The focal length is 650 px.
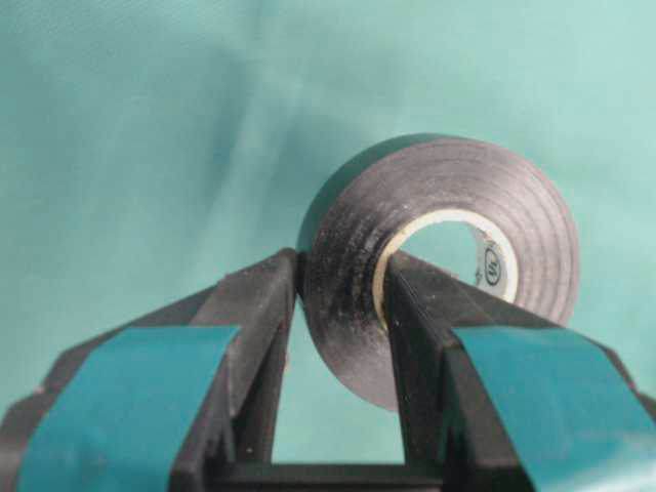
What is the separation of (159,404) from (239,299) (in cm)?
4.1

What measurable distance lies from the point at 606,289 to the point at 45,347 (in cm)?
20.9

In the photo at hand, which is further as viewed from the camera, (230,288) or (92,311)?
(92,311)

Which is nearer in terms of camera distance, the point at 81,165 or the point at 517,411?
the point at 517,411

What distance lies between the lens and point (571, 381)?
7.5 cm

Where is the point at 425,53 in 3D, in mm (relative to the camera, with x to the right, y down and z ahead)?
(36, -62, 216)

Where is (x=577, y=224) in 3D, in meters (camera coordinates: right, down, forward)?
(0.099, -0.006, 0.247)

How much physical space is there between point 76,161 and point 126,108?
0.074 ft

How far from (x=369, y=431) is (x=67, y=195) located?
0.459 feet

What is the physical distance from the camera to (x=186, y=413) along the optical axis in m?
0.07

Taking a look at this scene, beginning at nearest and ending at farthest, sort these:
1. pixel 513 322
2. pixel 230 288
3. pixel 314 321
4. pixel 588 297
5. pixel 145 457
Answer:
pixel 145 457 → pixel 513 322 → pixel 230 288 → pixel 314 321 → pixel 588 297

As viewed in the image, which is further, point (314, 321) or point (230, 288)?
point (314, 321)

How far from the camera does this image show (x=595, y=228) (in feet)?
0.82

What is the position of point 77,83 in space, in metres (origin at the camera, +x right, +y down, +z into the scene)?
(-0.072, -0.047, 0.194)

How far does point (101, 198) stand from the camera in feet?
0.67

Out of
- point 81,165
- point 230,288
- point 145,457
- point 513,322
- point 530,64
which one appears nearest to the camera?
point 145,457

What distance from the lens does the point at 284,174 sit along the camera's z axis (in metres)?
0.22

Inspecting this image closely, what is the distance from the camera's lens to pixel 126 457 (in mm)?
65

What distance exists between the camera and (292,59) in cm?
20.7

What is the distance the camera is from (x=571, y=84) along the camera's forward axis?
0.757 ft

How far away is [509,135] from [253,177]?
0.09m

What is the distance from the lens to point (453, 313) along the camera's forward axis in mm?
101

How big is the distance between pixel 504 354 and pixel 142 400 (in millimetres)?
44
